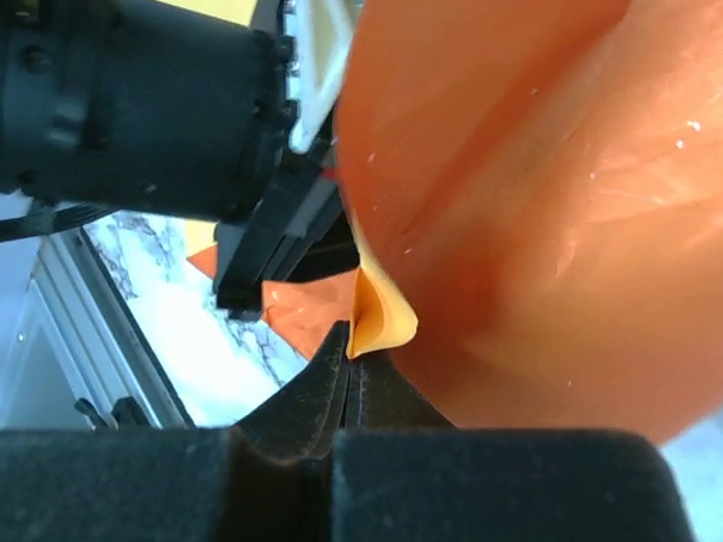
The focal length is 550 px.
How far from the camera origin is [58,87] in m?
0.118

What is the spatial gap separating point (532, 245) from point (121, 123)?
0.476ft

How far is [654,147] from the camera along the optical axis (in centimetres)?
18.3

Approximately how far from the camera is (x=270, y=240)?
15.0 centimetres

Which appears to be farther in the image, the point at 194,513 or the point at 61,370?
the point at 61,370

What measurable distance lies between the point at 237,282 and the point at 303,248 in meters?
0.023

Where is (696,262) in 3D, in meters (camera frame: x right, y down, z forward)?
(0.110, -0.003, 0.177)

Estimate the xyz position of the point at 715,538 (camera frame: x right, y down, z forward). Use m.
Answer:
(0.119, 0.090, 0.182)

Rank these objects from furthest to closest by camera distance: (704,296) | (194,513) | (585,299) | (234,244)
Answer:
(585,299) → (704,296) → (234,244) → (194,513)

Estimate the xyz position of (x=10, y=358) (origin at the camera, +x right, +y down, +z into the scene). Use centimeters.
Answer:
(-37.7, 9.3, 60.2)

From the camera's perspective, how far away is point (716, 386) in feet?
0.581

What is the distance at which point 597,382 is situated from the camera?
198 mm

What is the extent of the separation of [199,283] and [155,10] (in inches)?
10.02

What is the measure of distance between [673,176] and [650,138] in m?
0.015

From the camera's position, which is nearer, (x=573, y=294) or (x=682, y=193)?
(x=682, y=193)

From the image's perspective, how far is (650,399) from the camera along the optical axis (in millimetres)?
189

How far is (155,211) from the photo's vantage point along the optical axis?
145mm

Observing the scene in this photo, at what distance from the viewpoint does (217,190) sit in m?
0.141

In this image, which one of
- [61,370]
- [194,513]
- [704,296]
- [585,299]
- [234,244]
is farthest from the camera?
[61,370]

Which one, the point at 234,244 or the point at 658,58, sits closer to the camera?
the point at 234,244

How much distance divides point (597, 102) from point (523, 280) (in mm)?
69

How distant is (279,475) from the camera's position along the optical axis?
0.141ft

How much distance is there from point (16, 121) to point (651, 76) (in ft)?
0.607
